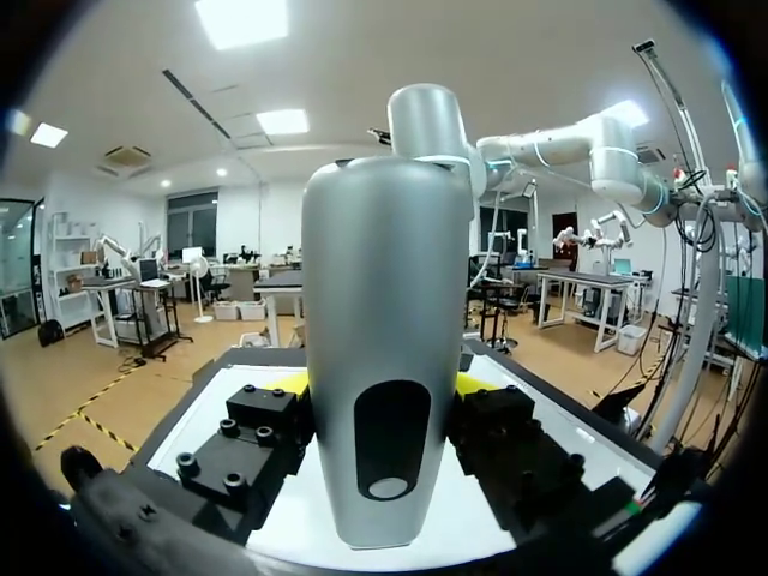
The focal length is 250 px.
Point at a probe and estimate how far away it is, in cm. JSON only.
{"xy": [385, 349], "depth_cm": 7.0}
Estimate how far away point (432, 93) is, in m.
0.248
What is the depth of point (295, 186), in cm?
471.6
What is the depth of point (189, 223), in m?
4.470
